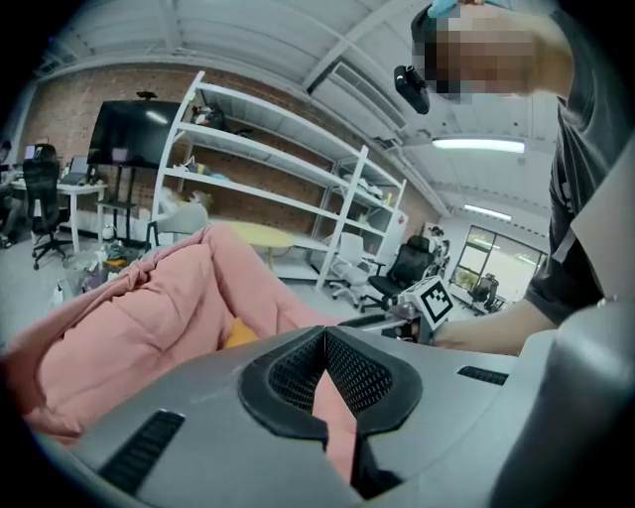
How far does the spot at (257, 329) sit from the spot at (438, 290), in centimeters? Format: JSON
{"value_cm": 43.1}
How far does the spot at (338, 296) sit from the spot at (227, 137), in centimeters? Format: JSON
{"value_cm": 221.9}
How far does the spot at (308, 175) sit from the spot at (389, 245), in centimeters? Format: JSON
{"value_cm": 183.0}
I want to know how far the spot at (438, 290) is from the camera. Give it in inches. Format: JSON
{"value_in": 8.6}
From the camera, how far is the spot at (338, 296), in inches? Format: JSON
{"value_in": 80.9}
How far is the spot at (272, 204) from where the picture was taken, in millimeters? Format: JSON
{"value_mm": 2041}
